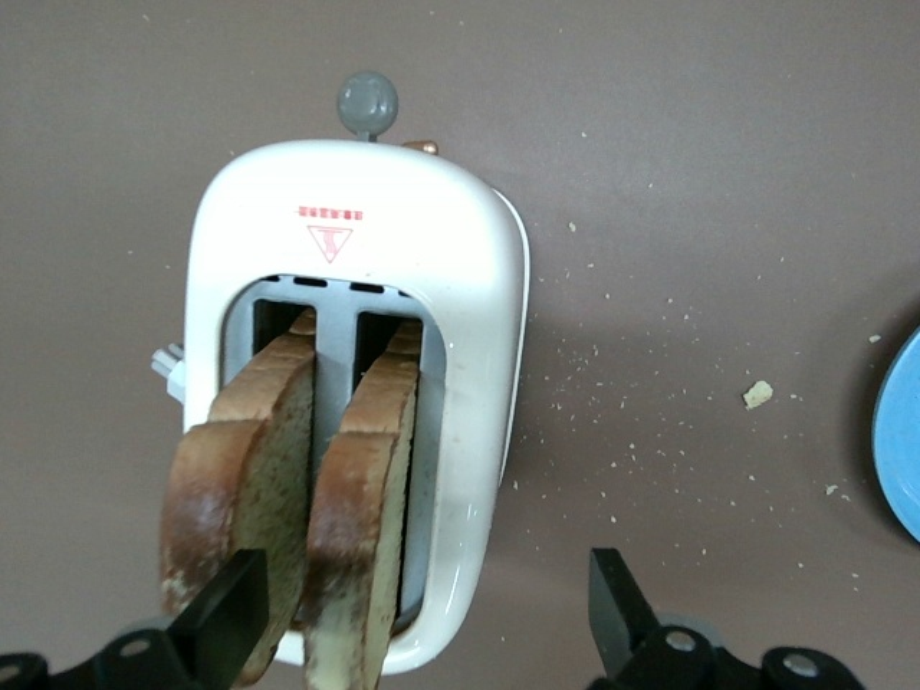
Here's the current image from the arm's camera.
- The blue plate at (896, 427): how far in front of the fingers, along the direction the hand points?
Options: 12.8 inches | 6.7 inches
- 6.7 inches
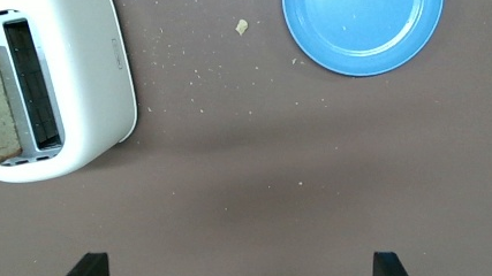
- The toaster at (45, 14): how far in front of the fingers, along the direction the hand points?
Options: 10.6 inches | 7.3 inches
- 10.6 inches
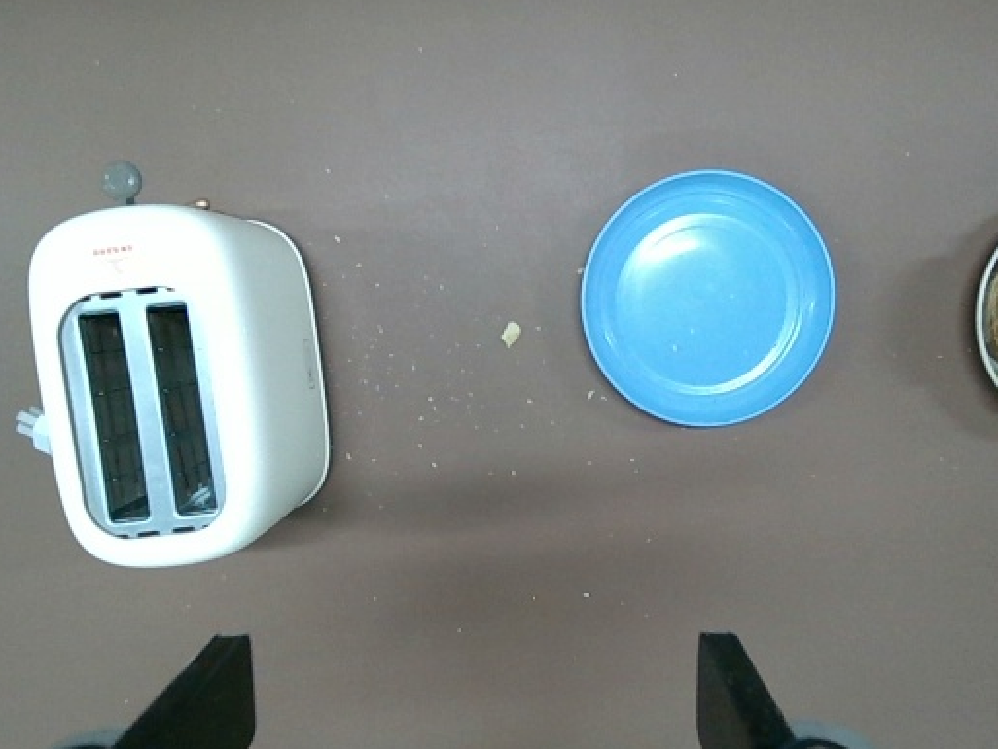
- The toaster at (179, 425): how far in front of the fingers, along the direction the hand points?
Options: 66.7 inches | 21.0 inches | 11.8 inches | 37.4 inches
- 11.8 inches
